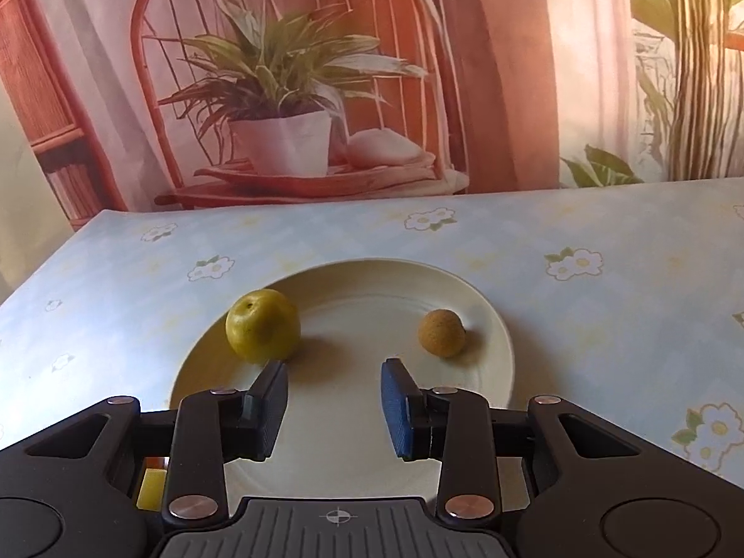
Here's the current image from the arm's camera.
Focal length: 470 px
To decrease the gap between the small brown round fruit at <441, 333> and the yellow-green apple at <264, 334> by moving only the small brown round fruit at <441, 333>, do I sweep it right or left in the image? left
To narrow the gap between the yellow-green apple at <264, 334> and the small brown round fruit at <441, 333> by nudging only the small brown round fruit at <441, 333>, which side of the small brown round fruit at <441, 333> do you touch, right or left, in the camera's view? right
